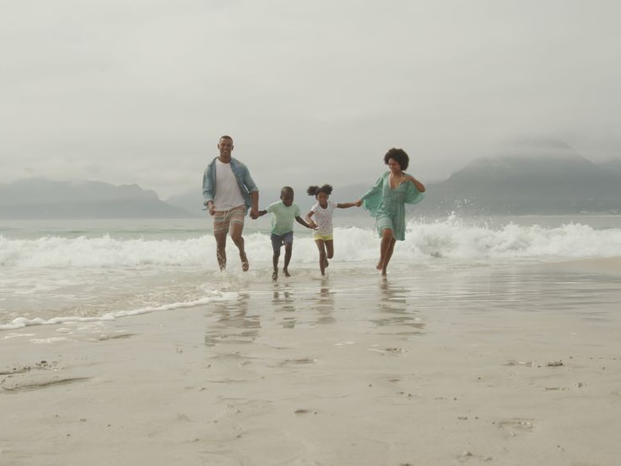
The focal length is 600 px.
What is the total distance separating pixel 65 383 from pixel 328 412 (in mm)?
1430

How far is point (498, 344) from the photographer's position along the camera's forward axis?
3910 mm

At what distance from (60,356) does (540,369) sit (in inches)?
111

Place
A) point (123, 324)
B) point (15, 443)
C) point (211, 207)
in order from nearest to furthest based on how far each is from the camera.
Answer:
point (15, 443) < point (123, 324) < point (211, 207)

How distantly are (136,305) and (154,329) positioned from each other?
75.4 inches

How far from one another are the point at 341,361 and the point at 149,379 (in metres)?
1.07

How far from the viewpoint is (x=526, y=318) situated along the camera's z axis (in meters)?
5.07

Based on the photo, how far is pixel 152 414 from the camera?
2.47 m

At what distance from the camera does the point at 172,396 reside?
275 centimetres

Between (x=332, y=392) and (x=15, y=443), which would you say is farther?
(x=332, y=392)

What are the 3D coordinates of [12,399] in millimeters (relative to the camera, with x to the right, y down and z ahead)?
(-1370, 765, 2741)

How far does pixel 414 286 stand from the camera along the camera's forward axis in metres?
8.44

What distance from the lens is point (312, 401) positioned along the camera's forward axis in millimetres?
2633

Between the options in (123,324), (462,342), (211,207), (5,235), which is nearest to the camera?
(462,342)

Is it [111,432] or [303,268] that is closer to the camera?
[111,432]

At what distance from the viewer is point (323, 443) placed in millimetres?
2131

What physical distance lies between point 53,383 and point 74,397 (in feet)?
1.14

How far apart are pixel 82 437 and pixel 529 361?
93.1 inches

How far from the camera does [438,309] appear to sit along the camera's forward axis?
5.78 metres

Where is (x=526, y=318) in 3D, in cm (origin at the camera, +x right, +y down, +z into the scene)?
(182, 72, 507)

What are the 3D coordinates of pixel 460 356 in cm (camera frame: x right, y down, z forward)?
(89, 73, 355)

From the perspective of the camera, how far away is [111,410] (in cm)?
254

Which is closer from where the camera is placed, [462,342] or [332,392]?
[332,392]
